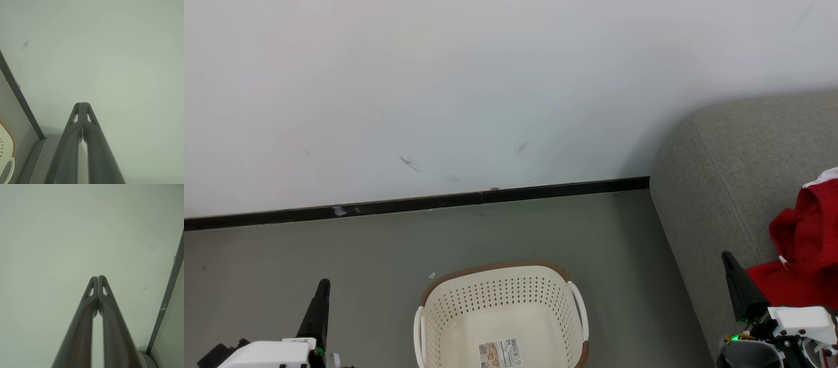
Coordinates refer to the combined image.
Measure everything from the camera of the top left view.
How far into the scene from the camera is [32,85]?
0.617 meters

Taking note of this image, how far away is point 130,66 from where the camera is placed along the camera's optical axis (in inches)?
20.26

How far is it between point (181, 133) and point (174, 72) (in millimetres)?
405

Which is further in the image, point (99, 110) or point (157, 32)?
point (99, 110)

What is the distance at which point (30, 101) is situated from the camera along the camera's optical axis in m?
0.689

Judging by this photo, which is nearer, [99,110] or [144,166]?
[99,110]

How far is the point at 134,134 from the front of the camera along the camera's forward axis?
0.773 m

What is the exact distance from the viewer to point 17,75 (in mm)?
587

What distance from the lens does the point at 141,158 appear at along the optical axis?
902 mm

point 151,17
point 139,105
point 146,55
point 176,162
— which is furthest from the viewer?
point 176,162

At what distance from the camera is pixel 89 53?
1.646ft

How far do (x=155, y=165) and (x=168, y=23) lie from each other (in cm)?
91.9

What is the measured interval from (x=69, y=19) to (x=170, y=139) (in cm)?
81.8

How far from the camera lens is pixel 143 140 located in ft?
2.603

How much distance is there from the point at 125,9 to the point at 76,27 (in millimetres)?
173

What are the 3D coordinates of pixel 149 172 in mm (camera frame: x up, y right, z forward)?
(-608, 430, 957)

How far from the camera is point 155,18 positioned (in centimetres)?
39.9

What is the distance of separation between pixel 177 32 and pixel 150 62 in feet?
0.424

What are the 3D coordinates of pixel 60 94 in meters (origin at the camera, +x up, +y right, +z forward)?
(-0.016, -0.164, 0.641)

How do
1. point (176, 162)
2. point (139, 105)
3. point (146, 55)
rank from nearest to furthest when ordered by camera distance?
point (146, 55) → point (139, 105) → point (176, 162)

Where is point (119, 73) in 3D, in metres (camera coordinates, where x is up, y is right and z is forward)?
(0.077, 0.115, 0.543)

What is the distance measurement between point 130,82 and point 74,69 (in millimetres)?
251

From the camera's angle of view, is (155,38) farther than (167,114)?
No
